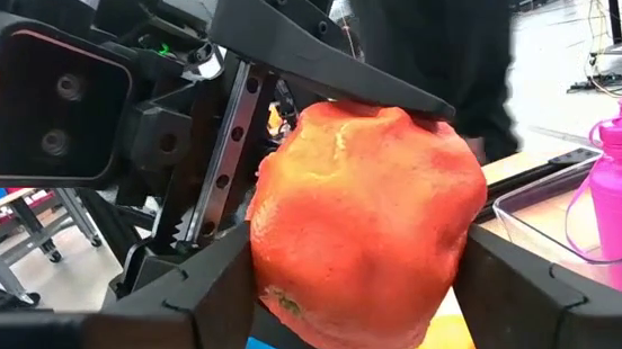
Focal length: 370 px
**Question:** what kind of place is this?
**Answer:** it looks like an indoor lab or workshop with a pale floor and tables.

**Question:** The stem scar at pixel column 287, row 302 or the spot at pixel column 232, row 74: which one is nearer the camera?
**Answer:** the stem scar at pixel column 287, row 302

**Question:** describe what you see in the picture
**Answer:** a black robotic gripper is holding a lumpy orange-red object up close, with a clear container and a pink bottle off to the right.

